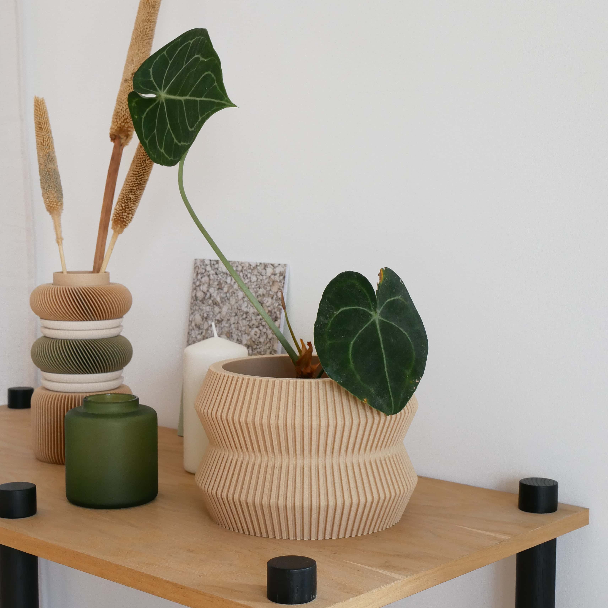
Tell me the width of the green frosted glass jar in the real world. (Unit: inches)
3.3

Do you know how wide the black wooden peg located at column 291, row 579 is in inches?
1.4

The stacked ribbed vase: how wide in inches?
4.0

